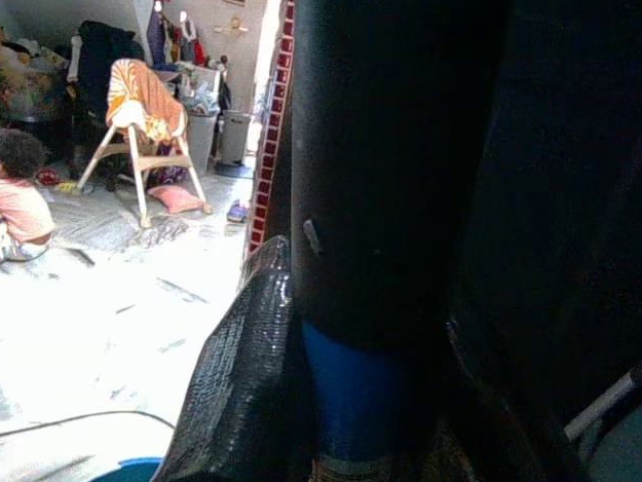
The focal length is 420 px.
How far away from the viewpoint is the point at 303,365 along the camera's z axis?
0.202ft

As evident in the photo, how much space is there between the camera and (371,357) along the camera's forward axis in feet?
0.20

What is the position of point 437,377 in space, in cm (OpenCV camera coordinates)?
(1.8, 2.1, 6.4)

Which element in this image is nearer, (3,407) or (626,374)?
(626,374)

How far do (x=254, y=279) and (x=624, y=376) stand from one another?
80.9 cm

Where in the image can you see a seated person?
(15,206)

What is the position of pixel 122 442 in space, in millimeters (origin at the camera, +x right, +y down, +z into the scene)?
(-484, 492, 1025)

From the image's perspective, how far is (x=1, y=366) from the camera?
1173 mm

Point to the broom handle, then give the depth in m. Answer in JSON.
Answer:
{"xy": [360, 388], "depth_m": 0.062}

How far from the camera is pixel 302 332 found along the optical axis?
0.06m

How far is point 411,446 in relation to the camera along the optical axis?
0.223 feet

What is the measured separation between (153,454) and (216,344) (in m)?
1.14

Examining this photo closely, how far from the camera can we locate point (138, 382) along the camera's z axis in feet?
3.99

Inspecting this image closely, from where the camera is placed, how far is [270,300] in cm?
6.7

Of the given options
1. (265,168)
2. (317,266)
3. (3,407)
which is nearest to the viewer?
(317,266)

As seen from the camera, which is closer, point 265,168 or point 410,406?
point 410,406

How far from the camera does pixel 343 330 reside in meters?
0.06

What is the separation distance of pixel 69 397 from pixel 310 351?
131.6 cm

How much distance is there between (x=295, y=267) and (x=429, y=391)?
0.092ft

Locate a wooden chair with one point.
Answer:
(144, 117)
